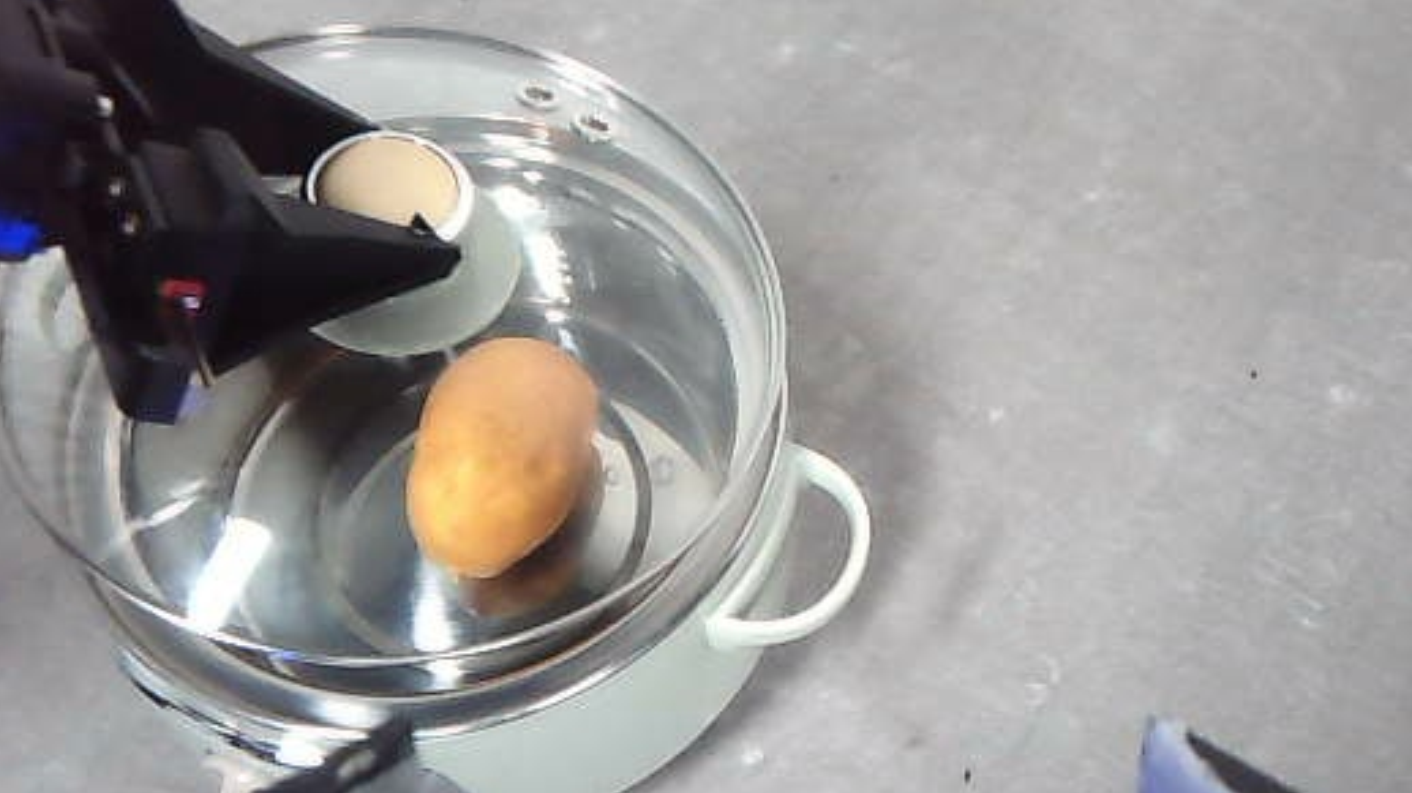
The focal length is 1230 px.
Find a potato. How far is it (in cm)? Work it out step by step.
Position in the image: (505, 431)
Opposite edges: (476, 576), (528, 339)
Size in the image = √((528 − 476)² + (576 − 339)²) = 243 px
True size ≈ 8.9 cm
Distance from the camera = focal length × true size ÷ size in the image = 1230 × 8.9 ÷ 243 = 45.0 cm
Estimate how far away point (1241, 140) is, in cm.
63.7
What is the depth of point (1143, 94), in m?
0.650
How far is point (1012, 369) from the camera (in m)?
0.574
